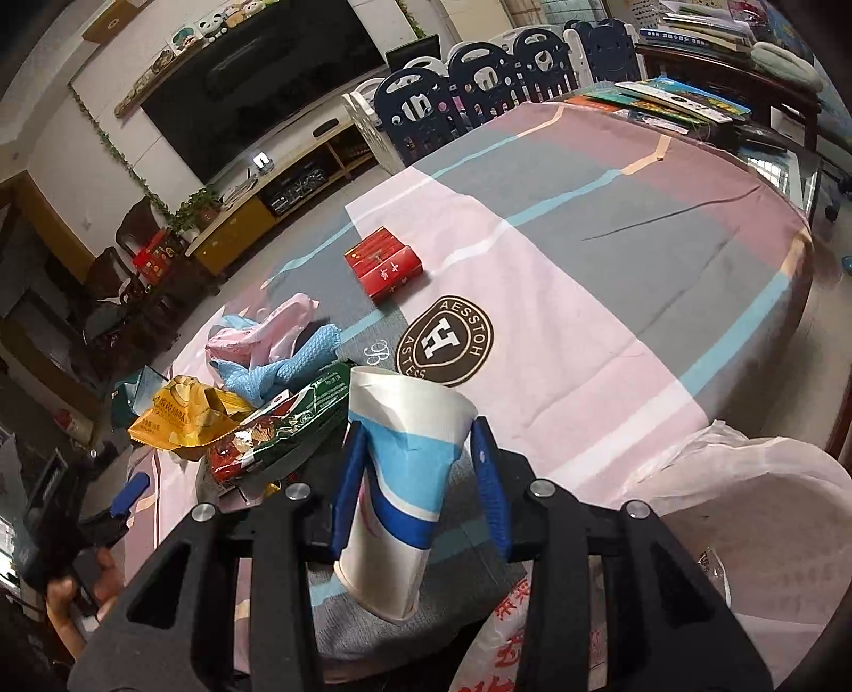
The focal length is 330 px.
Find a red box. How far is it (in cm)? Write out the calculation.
Location: (379, 260)
Endpoints: (358, 279), (406, 245)
Apparent size = sqrt((406 - 358)^2 + (279 - 245)^2) = 59 px
Actual size ≈ 5.3 cm
Depth = focal length * actual size / apparent size = 330 * 5.3 / 59 = 29.6 cm
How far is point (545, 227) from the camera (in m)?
0.27
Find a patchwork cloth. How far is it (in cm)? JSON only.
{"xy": [611, 270], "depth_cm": 21.3}
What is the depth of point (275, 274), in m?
0.46
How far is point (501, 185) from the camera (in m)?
0.34
